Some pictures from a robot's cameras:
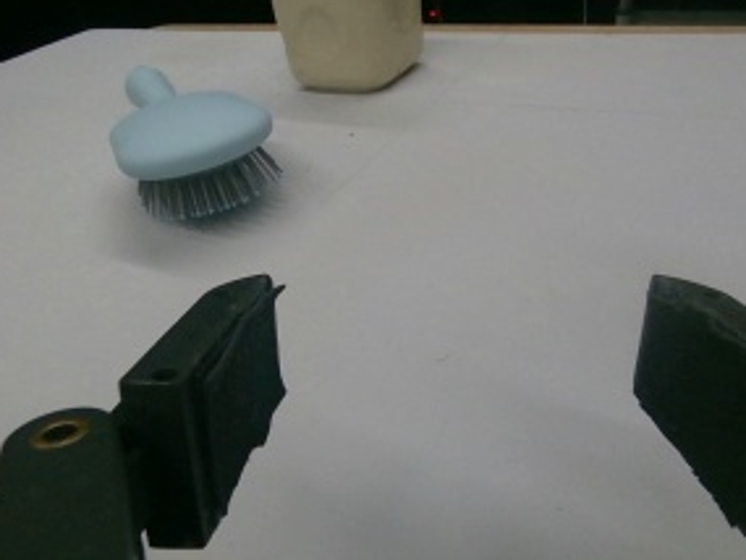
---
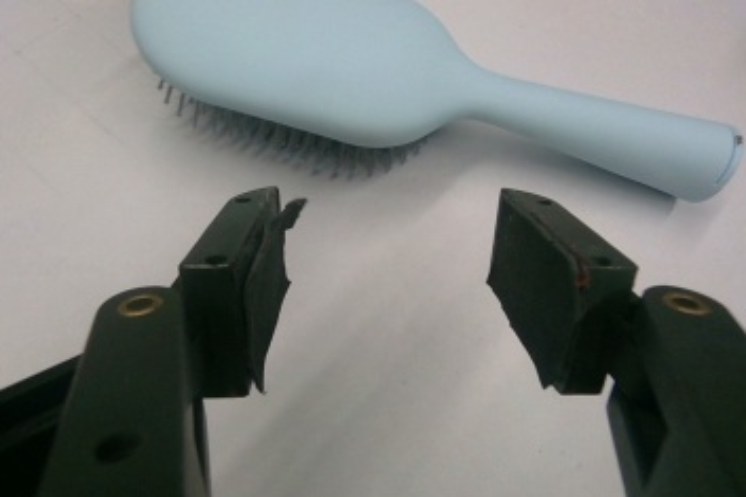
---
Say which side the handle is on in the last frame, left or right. Right
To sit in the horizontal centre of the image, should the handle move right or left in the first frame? Right
